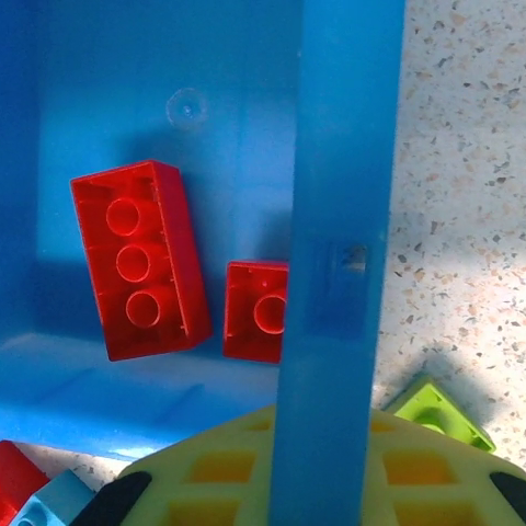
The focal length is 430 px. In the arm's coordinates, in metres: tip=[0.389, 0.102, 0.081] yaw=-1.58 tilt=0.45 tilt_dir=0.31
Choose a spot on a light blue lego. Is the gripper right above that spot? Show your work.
Light blue lego: pixel (58, 503)
Spot straight below the gripper: (344, 353)
Offset right in the image ≈ -0.114 m
Offset up in the image ≈ -0.062 m
Image right, in the arm's axes = (cos(yaw), sin(yaw)) = (cos(-1.58), sin(-1.58)) = (-0.009, -1.000)
Image up, in the arm's axes = (-sin(yaw), cos(yaw)) = (1.000, -0.009)
Move = offset right × image right + offset up × image up = -0.114 × (-0.009, -1.000) + (-0.062) × (1.000, -0.009) = (-0.061, 0.115) m
New position = tip + move = (0.389, 0.102) + (-0.061, 0.115) = (0.328, 0.217) m
Distance to move = √((-0.061)² + 0.115²) = 0.130 m
Lined up (within 0.02 m)? 0.130 ≥ 0.02, so no
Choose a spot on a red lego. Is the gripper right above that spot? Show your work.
Red lego: pixel (130, 207)
Spot straight below the gripper: (344, 353)
Offset right in the image ≈ -0.073 m
Offset up in the image ≈ 0.054 m
Image right, in the arm's axes = (cos(yaw), sin(yaw)) = (cos(-1.58), sin(-1.58)) = (-0.009, -1.000)
Image up, in the arm's axes = (-sin(yaw), cos(yaw)) = (1.000, -0.009)
Move = offset right × image right + offset up × image up = -0.073 × (-0.009, -1.000) + 0.054 × (1.000, -0.009) = (0.055, 0.073) m
New position = tip + move = (0.389, 0.102) + (0.055, 0.073) = (0.444, 0.175) m
Distance to move = √(0.055² + 0.073²) = 0.091 m
Lined up (within 0.02 m)? 0.091 ≥ 0.02, so no
